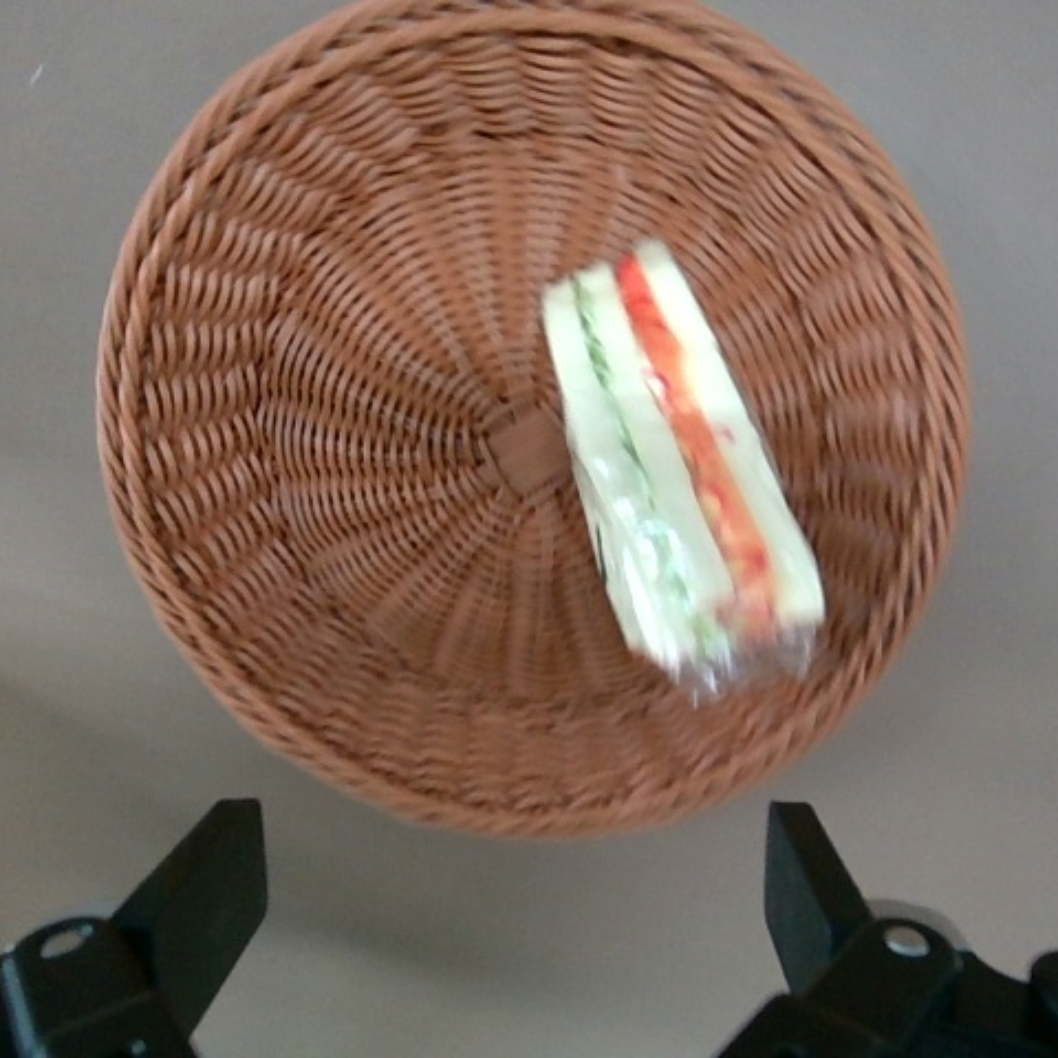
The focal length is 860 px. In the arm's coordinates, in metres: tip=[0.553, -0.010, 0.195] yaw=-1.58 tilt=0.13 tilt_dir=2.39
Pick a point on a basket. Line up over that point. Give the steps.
Basket: pixel (296, 488)
Where the gripper would land: (590, 560)
Gap right in the image ≈ -0.117 m
Gap up in the image ≈ 0.027 m
Image right, in the arm's axes = (cos(yaw), sin(yaw)) = (cos(-1.58), sin(-1.58)) = (-0.009, -1.000)
Image up, in the arm's axes = (-sin(yaw), cos(yaw)) = (1.000, -0.009)
Move = gap right * image right + gap up * image up = -0.117 * (-0.009, -1.000) + 0.027 * (1.000, -0.009) = (0.028, 0.117) m
New position = tip + move = (0.553, -0.010) + (0.028, 0.117) = (0.581, 0.107) m
Distance to move = sqrt(0.028^2 + 0.117^2) = 0.120 m
Lined up before moving (within 0.02 m)? 0.120 >= 0.02, so no
